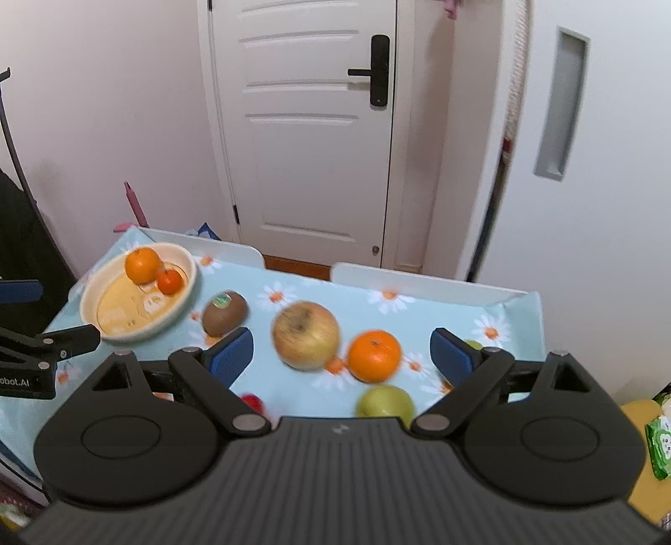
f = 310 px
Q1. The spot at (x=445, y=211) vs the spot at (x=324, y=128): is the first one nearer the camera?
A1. Yes

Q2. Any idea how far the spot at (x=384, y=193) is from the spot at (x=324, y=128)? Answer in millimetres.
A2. 365 mm

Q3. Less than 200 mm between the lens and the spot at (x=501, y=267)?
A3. No

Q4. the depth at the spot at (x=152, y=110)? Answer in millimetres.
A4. 914 mm

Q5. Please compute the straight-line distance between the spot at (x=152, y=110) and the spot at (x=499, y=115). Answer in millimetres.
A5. 1134 mm

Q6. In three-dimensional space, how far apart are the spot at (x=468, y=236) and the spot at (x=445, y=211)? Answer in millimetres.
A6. 360 mm

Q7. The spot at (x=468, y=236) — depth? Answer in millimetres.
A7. 421 mm

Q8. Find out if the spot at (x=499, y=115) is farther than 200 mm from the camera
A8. Yes

